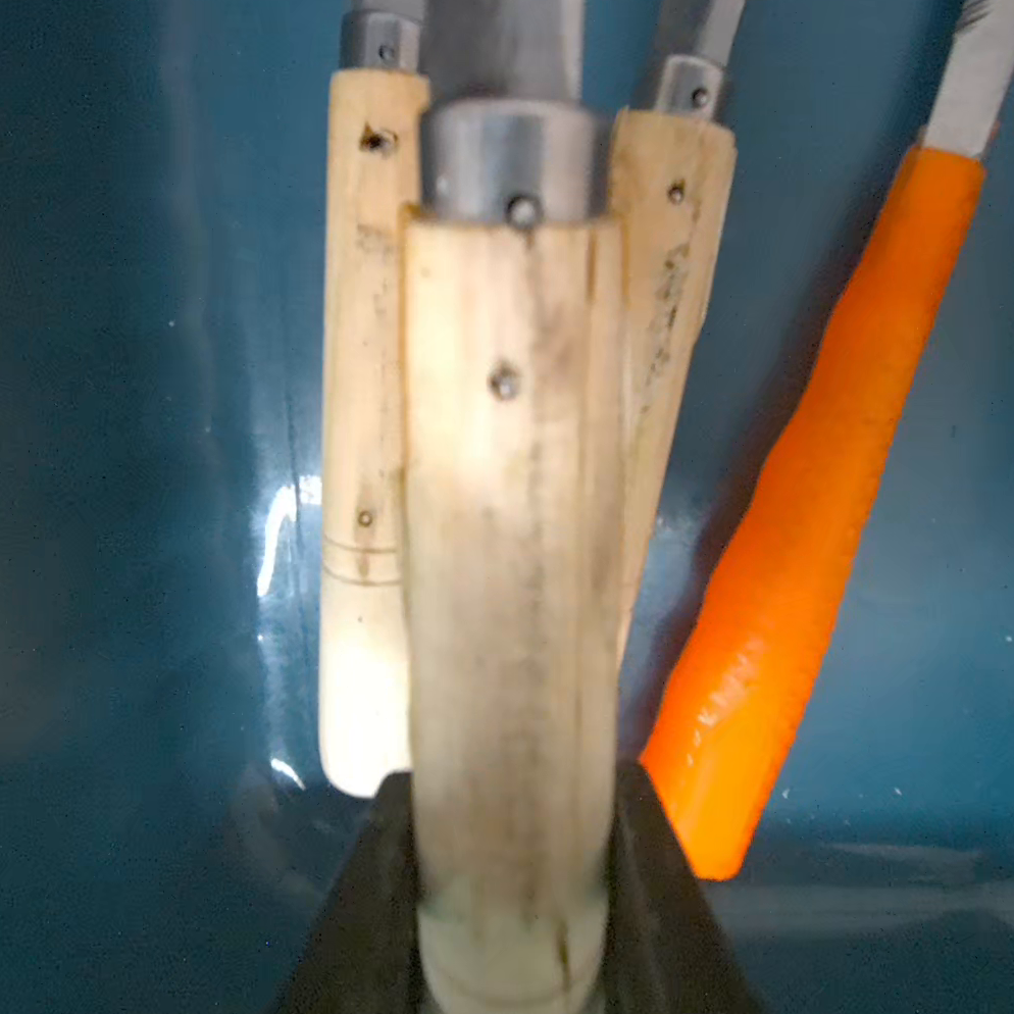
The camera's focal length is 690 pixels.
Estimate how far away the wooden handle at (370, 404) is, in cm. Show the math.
Physical size ≈ 12.5 cm
Edge pixels: (359, 795), (380, 71)
Size in the image = √((380 - 359)² + (795 - 71)²) = 724 px
Distance from the camera = focal length · physical size / size in the image = 690 · 12.5 / 724 = 11.9 cm
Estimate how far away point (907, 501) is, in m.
0.149
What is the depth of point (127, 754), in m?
0.126
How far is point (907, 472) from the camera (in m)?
0.148
